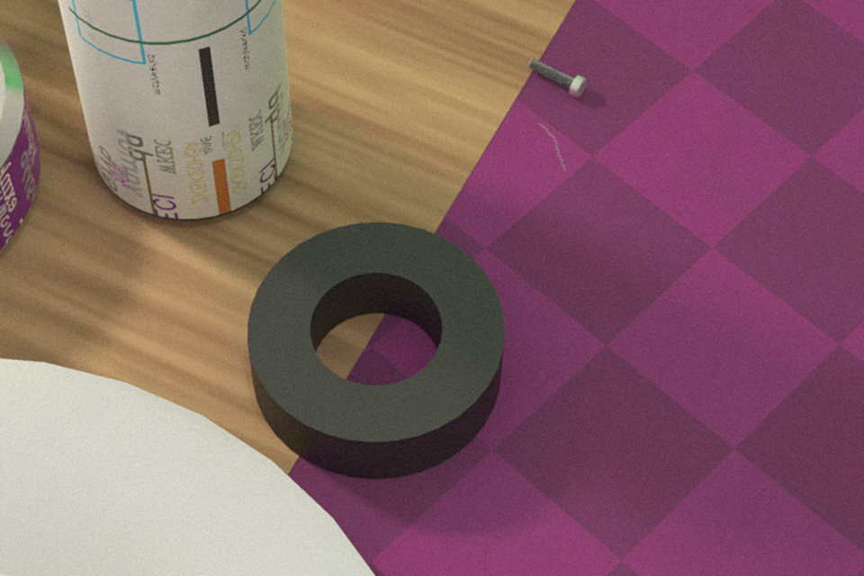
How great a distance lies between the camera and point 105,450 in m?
0.454

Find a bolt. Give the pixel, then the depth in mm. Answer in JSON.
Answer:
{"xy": [560, 77], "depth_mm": 527}

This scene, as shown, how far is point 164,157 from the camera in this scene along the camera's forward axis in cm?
47.7

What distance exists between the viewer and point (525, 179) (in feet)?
1.685

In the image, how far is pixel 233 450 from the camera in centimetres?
45.3

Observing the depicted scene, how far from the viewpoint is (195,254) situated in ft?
1.638

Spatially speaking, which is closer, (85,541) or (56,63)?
(85,541)

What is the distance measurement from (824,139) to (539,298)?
3.71 inches

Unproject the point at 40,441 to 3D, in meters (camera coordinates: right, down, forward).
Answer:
(-0.093, 0.036, 0.456)

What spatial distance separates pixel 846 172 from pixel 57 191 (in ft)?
0.690

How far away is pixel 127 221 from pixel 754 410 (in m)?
0.169

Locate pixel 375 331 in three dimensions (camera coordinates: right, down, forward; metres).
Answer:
(-0.014, 0.011, 0.487)

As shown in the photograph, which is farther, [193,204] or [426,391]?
[193,204]

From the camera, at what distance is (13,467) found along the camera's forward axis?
453mm

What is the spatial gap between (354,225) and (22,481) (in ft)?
0.336

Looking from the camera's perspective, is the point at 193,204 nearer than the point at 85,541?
No

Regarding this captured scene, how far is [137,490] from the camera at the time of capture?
450mm

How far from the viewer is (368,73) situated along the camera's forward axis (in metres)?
0.532
